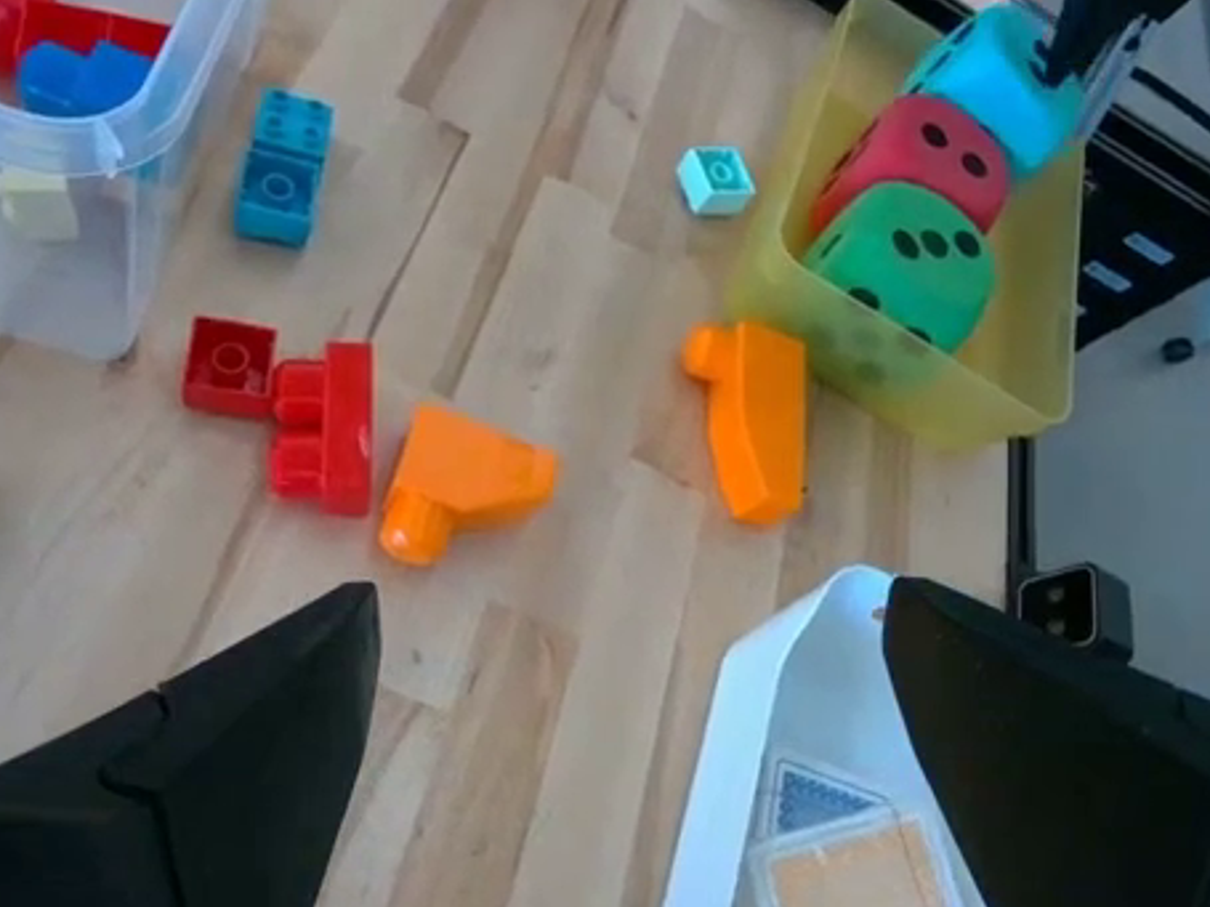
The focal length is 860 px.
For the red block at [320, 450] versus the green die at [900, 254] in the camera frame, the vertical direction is down.
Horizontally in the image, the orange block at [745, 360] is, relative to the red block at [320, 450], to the right.
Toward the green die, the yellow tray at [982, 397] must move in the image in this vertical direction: up.
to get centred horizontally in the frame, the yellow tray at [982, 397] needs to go left.
